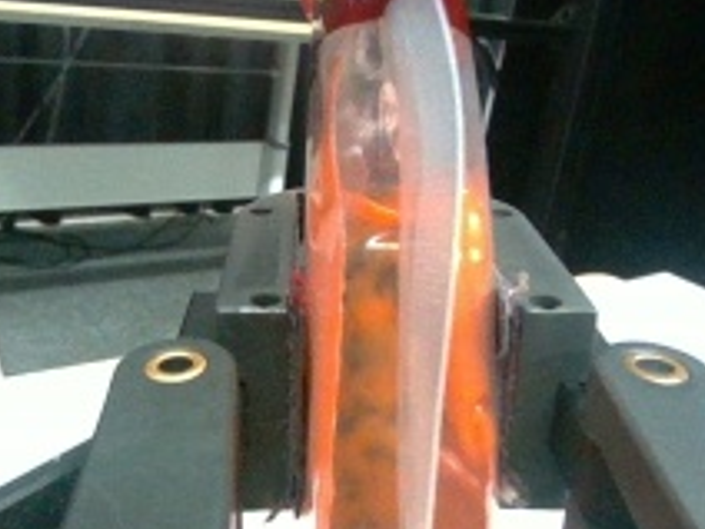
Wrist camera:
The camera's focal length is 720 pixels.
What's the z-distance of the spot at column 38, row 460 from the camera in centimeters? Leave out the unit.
33
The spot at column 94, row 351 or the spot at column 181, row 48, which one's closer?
spot at column 94, row 351
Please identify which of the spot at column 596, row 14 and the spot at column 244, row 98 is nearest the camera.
spot at column 596, row 14
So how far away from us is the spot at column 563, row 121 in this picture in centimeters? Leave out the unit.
151
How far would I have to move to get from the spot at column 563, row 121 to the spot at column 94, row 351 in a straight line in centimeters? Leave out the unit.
110
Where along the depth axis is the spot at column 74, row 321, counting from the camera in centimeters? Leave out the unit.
164
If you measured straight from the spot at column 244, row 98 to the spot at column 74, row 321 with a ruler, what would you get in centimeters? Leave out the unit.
77
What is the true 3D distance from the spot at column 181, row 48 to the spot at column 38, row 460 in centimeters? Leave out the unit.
165
